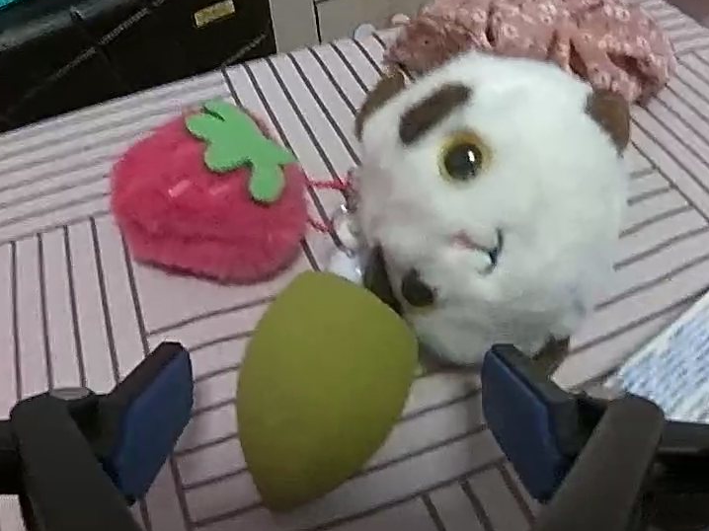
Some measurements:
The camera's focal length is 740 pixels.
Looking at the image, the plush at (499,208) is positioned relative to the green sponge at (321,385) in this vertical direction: up.
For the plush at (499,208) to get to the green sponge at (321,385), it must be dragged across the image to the left.
